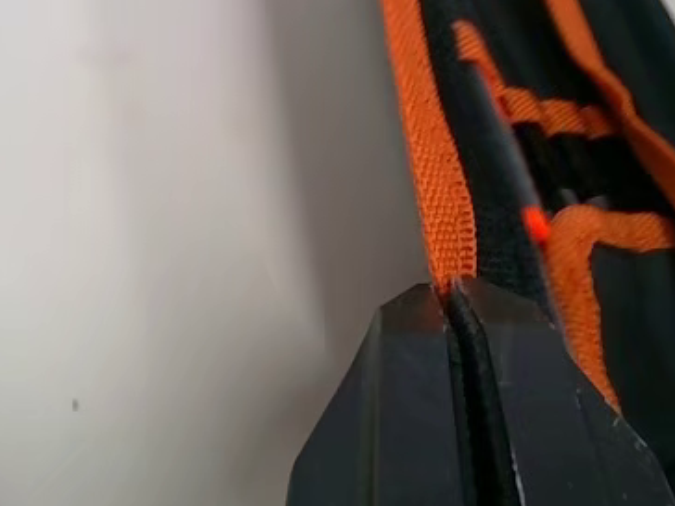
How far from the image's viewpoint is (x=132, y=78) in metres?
0.141

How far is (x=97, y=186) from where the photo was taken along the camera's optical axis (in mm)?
125

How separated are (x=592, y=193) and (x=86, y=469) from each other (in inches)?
4.68

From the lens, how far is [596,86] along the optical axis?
18.6 cm

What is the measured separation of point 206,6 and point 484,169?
7.6 centimetres

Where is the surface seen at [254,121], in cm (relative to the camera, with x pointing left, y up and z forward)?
(1.7, 2.7, 14.8)

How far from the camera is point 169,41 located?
5.93 inches

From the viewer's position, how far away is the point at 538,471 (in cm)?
6.1

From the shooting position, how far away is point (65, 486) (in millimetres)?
100

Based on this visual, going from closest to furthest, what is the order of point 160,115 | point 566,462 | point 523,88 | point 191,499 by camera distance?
1. point 566,462
2. point 191,499
3. point 160,115
4. point 523,88

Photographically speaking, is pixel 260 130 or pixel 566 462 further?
pixel 260 130

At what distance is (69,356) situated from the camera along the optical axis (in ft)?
0.359

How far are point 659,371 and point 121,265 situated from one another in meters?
0.104

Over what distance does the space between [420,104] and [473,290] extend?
0.045 metres

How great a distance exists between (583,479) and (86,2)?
0.133 m

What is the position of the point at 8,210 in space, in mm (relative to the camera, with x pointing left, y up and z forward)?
(52, 7, 119)

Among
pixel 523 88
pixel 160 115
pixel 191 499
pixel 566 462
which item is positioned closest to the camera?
pixel 566 462

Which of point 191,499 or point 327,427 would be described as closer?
point 327,427

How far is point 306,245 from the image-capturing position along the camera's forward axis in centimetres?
13.7

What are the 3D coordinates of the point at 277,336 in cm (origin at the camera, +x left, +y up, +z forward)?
(1.0, -1.4, 12.4)

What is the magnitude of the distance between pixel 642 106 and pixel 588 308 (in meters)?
0.082

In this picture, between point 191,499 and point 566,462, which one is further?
point 191,499

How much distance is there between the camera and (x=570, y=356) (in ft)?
0.242
